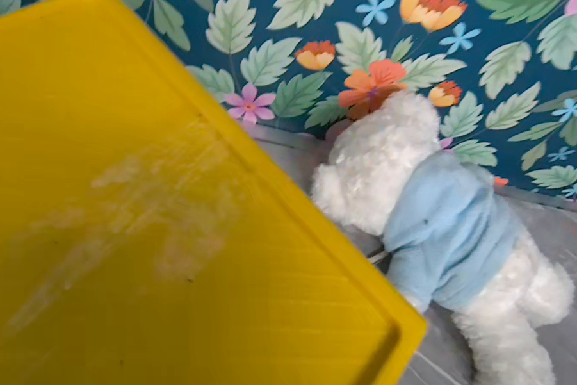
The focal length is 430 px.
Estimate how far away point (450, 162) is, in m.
0.396
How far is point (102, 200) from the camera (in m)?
0.150
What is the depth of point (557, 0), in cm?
38.8
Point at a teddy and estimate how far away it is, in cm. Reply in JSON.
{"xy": [394, 188], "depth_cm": 39.8}
